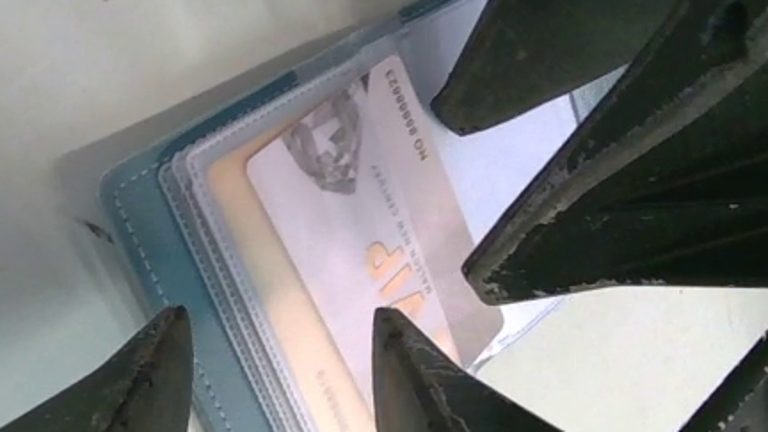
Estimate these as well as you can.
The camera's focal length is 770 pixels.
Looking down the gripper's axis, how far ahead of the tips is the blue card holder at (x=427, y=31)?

8.6 centimetres or so.

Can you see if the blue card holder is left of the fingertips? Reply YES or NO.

NO

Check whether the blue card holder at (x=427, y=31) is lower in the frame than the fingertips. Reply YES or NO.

NO.

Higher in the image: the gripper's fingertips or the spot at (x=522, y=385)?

The gripper's fingertips are higher in the image.

